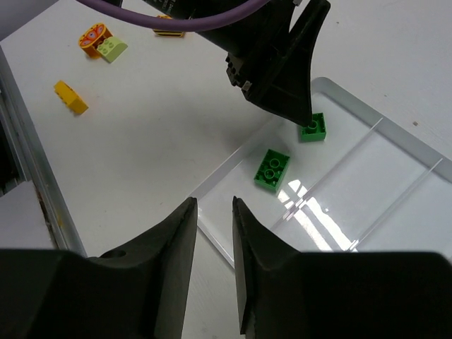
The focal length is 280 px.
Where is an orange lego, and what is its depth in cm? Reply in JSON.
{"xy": [97, 33], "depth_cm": 52.0}
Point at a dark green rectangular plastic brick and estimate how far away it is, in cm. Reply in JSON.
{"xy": [272, 169], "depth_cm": 36.3}
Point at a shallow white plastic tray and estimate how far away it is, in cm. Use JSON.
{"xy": [368, 188], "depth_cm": 35.0}
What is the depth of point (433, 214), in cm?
32.5
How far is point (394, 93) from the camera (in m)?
0.386
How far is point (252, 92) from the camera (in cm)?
25.2
